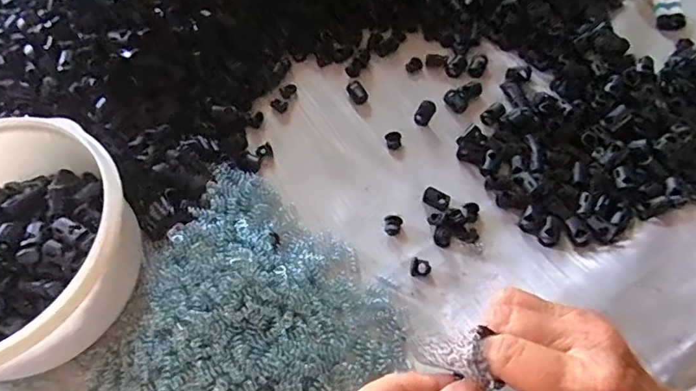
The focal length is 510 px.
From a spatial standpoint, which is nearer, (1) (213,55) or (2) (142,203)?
(2) (142,203)

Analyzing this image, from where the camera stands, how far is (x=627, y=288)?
337 mm

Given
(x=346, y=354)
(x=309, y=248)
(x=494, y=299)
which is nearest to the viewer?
(x=494, y=299)

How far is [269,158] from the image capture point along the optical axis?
406mm

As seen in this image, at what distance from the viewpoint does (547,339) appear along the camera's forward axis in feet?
0.782

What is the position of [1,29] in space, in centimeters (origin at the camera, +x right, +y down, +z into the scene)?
(-27.9, -13.4, 39.2)

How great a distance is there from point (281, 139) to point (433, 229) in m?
0.145

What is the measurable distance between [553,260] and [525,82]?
16.3cm

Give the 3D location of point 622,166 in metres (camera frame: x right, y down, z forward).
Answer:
(0.194, -0.021, 0.369)

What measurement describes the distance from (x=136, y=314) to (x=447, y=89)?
30.1cm

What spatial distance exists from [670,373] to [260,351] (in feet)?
0.817

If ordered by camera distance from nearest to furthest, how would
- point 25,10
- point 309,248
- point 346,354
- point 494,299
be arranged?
1. point 494,299
2. point 346,354
3. point 309,248
4. point 25,10

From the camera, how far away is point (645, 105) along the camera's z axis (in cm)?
39.0

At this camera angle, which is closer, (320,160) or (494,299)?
(494,299)

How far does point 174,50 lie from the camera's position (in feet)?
1.314

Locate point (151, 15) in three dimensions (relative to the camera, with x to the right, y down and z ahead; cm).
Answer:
(-15.7, -14.3, 39.3)

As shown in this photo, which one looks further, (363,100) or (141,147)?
(363,100)

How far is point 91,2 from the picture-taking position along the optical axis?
0.384 metres

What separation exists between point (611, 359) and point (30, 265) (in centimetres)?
31.1

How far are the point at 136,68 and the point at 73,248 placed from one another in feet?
0.510

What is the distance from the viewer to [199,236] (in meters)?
0.349

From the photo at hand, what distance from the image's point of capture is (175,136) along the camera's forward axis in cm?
38.2

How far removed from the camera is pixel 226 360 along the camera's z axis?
305 millimetres
